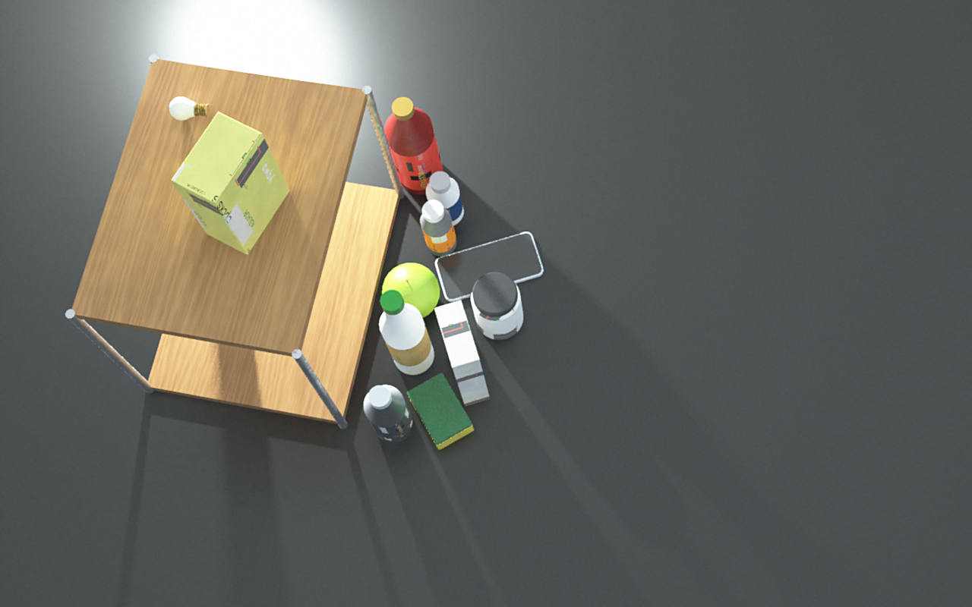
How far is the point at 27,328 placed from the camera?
2094 millimetres

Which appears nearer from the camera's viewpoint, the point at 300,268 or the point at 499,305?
the point at 300,268

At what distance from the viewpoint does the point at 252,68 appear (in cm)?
222.2

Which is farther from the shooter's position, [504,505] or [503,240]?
[503,240]

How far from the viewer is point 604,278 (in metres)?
2.049

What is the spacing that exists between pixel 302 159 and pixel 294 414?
0.411 metres

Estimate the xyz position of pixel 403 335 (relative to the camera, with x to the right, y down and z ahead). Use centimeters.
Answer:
(-11.2, 4.4, 187.8)

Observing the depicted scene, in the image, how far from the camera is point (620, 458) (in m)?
1.953

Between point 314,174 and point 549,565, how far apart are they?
24.58 inches

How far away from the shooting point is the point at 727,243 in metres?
2.053

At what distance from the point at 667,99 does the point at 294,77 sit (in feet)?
1.941

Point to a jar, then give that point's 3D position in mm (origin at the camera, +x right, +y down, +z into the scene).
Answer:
(497, 306), at (16, 4, 1931)

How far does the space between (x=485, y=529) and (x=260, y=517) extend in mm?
320

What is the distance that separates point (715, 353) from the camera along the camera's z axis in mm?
1996

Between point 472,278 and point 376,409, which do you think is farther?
point 472,278

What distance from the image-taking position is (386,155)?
6.500 ft

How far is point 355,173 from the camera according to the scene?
2142 mm

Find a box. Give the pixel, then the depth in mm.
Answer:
(462,353), 1830 mm

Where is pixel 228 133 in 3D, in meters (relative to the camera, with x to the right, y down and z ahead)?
(-0.302, -0.200, 1.629)
